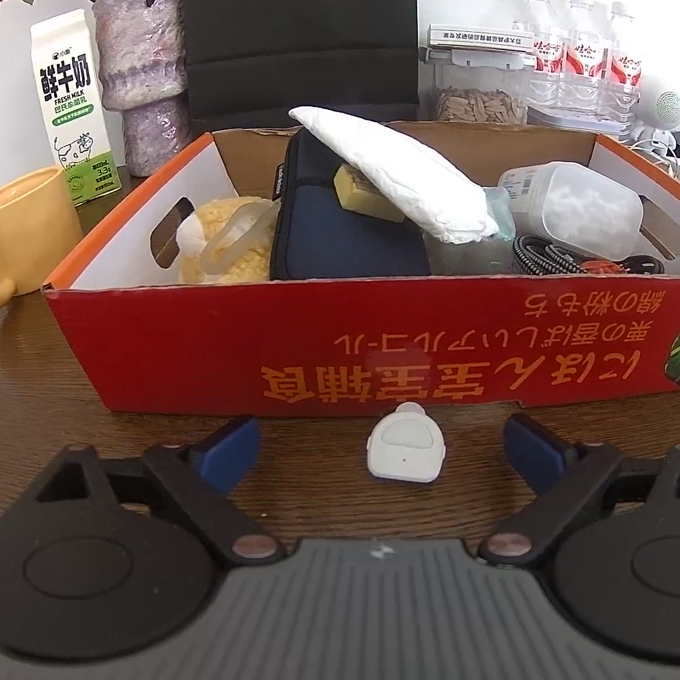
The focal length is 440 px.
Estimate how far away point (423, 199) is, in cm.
16.7
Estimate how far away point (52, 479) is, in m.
0.068
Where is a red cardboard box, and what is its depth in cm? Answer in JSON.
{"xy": [415, 354], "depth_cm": 15.2}
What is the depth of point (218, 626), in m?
0.040
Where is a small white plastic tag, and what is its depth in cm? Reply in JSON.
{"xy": [406, 450], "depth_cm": 15.2}
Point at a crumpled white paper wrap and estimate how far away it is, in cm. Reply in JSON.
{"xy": [403, 177], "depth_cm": 17.2}
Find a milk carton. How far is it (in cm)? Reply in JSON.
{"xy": [73, 107], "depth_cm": 35.0}
